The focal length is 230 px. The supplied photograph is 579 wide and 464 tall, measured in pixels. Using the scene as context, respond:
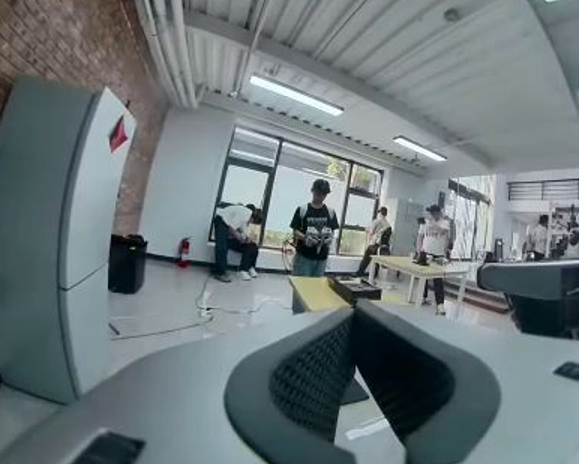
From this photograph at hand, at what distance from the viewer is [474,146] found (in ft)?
8.766

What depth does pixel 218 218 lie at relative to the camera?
12.048 feet

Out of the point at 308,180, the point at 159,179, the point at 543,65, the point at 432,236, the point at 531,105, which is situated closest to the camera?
the point at 543,65

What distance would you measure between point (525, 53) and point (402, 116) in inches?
61.54

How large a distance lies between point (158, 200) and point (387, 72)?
11.921 ft

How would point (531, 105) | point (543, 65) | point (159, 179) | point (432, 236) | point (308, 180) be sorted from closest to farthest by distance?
point (543, 65) → point (531, 105) → point (432, 236) → point (159, 179) → point (308, 180)

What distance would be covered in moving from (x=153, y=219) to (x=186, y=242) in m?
0.621

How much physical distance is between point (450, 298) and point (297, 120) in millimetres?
3933

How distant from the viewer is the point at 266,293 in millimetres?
3139

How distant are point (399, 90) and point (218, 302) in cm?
315.6

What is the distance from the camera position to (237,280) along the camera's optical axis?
3.562 meters

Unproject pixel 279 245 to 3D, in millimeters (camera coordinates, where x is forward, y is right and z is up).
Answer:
(4105, -174, -239)

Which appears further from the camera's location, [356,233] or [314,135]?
[356,233]

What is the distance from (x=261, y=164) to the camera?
3.885 m

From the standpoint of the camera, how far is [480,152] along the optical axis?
279.5 centimetres

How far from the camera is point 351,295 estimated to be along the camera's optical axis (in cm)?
127.8

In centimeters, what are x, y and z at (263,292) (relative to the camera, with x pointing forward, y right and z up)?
(319.8, -37.1, -82.1)

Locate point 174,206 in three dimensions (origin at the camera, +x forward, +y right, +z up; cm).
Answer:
(357.1, -181.5, 35.8)

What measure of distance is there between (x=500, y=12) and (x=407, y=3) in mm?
656

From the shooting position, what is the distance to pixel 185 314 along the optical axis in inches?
91.06

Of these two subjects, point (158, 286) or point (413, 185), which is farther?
point (413, 185)

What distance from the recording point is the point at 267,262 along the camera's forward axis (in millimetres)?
4017

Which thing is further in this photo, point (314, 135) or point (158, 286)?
point (314, 135)
